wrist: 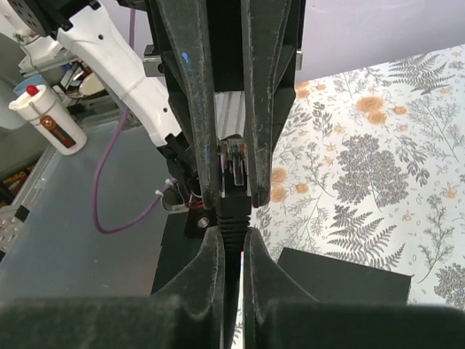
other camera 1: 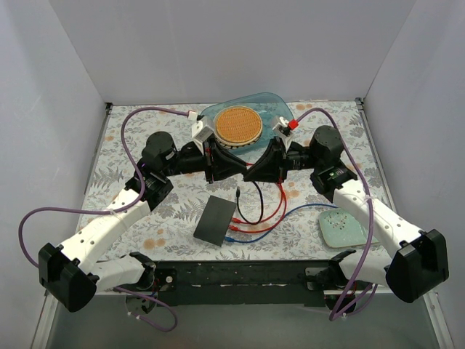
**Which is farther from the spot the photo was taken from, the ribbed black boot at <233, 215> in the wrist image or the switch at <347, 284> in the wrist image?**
The switch lies farther out.

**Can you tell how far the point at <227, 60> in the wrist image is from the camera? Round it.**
Around 17 centimeters.

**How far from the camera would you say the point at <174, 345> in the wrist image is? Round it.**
Around 4 centimeters.

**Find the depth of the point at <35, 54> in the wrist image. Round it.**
Close to 107 centimeters.

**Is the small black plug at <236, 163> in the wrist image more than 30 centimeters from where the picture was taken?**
nope

